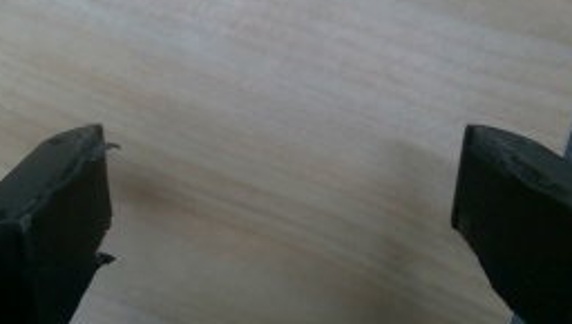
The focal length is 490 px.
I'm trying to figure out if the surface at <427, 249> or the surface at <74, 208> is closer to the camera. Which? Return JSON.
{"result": "surface at <74, 208>"}
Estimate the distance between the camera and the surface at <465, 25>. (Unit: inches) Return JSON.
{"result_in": 4.7}
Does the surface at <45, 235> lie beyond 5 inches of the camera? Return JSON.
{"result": false}
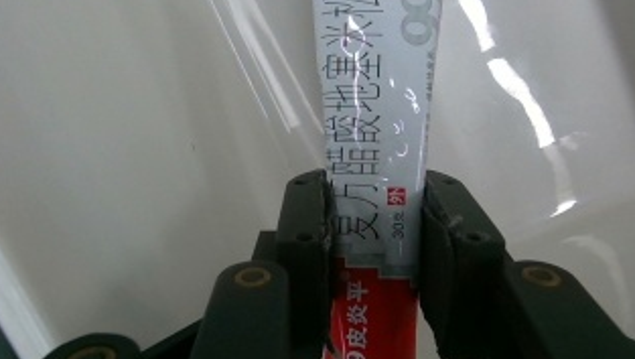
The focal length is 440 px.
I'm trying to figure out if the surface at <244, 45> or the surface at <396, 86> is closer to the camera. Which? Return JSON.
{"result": "surface at <396, 86>"}
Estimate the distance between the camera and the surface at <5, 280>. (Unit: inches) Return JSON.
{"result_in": 2.6}
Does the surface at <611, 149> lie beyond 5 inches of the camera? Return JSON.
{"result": true}
